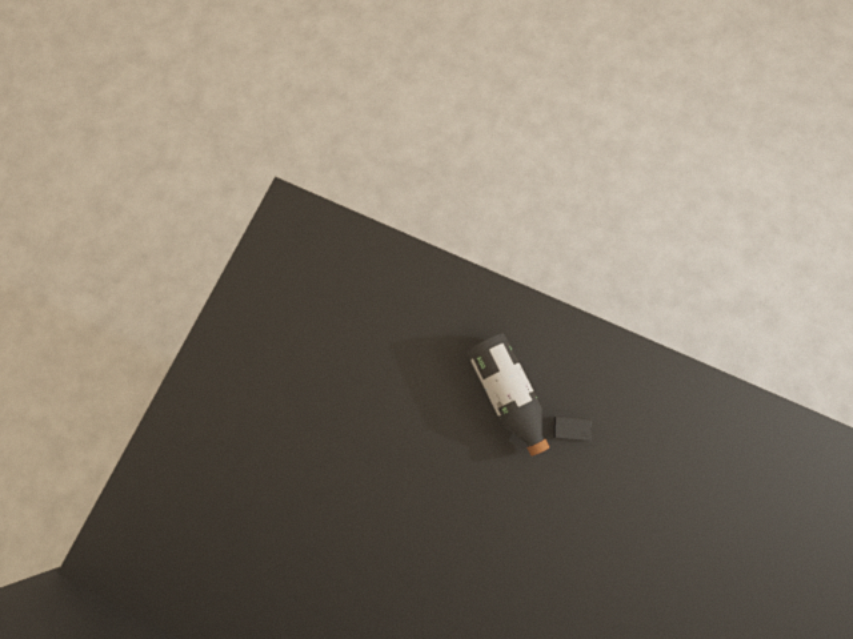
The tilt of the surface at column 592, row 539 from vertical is 90 deg.
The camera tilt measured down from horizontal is 79 deg.
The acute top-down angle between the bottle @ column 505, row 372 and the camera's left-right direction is 64 deg.
